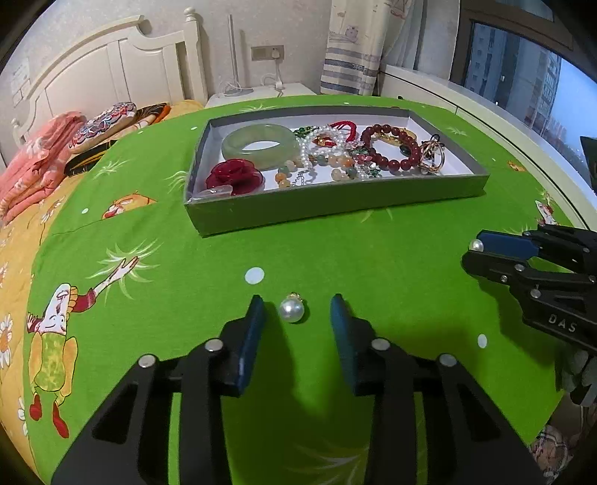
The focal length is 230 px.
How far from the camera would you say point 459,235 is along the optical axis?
16.3 cm

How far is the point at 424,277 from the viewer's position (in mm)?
140

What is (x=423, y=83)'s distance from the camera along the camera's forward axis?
1.623 feet

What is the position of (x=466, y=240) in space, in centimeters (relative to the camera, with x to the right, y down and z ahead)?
(14.5, -0.5, 15.9)

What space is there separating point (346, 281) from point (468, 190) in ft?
0.564

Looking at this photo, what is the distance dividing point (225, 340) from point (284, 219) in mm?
104

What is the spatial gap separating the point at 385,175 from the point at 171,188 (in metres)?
0.213

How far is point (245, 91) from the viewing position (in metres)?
0.929

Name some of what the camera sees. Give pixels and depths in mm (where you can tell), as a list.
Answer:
- white nightstand [258, 93]: 922 mm
- grey tray [335, 203]: 164 mm
- red flower [233, 177]: 170 mm
- green cartoon-print cloth [373, 261]: 148 mm
- jade bangle [261, 143]
- red bead bracelet [388, 149]

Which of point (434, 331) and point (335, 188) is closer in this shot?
point (434, 331)

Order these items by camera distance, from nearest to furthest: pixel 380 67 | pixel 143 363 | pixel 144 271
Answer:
pixel 143 363 < pixel 144 271 < pixel 380 67

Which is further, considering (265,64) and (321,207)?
(265,64)

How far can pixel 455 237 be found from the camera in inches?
6.36

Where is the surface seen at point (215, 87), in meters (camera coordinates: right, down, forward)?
(-0.451, -0.860, 0.982)

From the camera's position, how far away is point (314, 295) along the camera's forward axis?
13.4 centimetres

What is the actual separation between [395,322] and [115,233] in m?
0.239

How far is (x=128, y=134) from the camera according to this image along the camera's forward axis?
0.334 metres

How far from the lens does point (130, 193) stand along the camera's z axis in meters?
0.201
